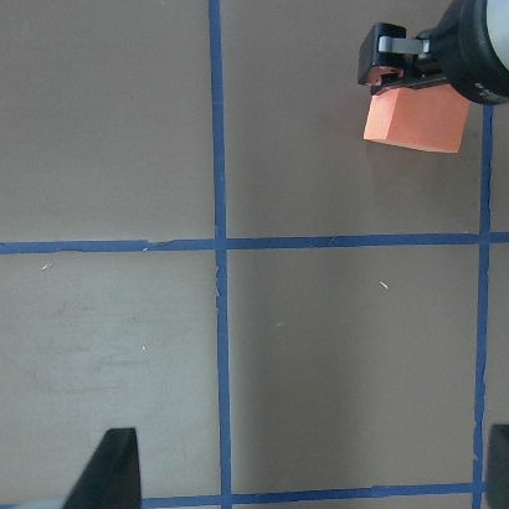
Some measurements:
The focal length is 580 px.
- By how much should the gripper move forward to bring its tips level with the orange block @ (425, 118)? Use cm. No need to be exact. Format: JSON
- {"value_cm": 32}
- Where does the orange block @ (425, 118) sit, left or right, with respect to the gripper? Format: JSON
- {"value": "right"}
